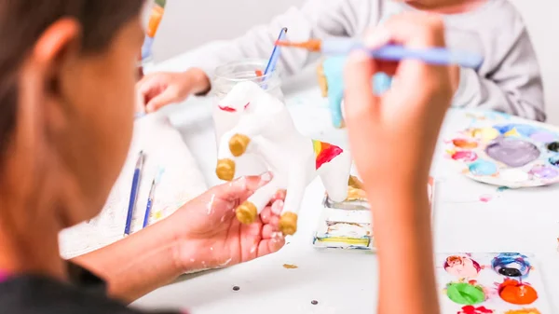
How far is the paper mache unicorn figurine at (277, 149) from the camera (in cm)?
45.8
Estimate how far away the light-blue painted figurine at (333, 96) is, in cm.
73.4
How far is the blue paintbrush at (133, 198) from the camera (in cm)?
61.5
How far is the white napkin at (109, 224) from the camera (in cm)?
62.6
